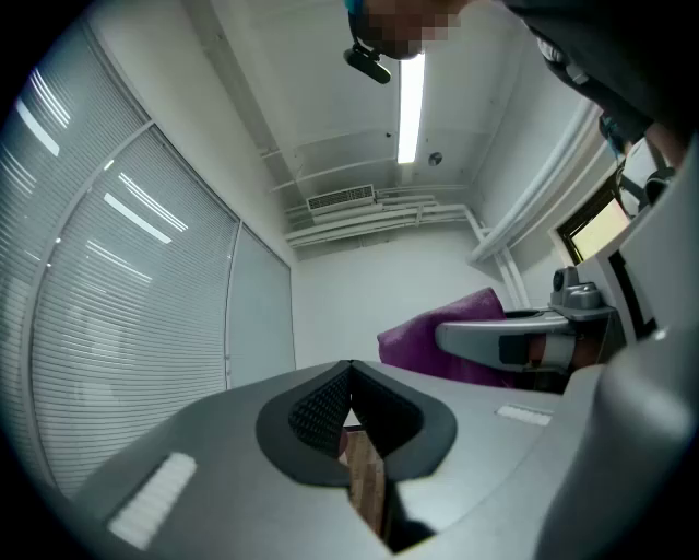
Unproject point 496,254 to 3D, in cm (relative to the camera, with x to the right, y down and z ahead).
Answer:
(217.0, -39.0, 194.7)

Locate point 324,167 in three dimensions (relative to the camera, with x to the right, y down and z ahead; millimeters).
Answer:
(-313, -1446, 1863)

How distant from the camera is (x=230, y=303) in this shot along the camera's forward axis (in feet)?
3.46

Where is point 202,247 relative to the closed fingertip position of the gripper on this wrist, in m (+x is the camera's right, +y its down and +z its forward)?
(-0.965, -0.269, 0.747)

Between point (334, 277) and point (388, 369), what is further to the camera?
point (334, 277)

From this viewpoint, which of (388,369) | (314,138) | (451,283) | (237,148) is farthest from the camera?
(451,283)

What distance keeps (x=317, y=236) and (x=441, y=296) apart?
5.921 feet

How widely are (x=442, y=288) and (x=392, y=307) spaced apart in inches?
28.79

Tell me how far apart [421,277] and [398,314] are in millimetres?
596

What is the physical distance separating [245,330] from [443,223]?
2.94 meters

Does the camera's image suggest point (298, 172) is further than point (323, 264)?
No

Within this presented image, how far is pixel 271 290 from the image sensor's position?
161.4cm

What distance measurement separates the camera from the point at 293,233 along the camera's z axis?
205.8 centimetres

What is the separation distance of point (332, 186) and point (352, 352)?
2173 mm

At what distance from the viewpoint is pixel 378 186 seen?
7.110 feet

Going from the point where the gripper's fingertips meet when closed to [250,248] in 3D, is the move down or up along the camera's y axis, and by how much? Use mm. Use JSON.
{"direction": "up", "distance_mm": 346}

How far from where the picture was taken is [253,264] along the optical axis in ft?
4.57

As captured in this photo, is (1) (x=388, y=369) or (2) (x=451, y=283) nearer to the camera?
(1) (x=388, y=369)

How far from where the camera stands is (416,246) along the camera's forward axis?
2258mm

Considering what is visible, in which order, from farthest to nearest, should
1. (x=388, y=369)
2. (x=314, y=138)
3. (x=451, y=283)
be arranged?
(x=451, y=283) > (x=314, y=138) > (x=388, y=369)

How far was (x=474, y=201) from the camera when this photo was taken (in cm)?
213.9

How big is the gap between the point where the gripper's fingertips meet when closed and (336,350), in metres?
1.89

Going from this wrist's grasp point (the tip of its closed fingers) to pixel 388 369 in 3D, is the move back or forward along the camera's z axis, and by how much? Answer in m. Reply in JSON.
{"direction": "back", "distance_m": 0.021}

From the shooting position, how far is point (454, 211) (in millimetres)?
2048

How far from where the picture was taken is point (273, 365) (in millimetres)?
1378

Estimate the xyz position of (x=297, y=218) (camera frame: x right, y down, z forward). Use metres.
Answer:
(-0.757, -0.916, 2.273)

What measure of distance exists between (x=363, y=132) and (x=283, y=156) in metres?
0.95
